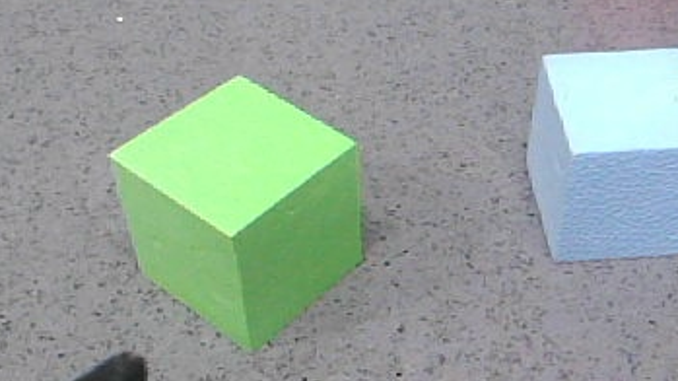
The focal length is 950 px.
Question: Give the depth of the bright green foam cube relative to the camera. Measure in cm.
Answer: approx. 31.4 centimeters

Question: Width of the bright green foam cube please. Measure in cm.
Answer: approx. 8.9 centimeters

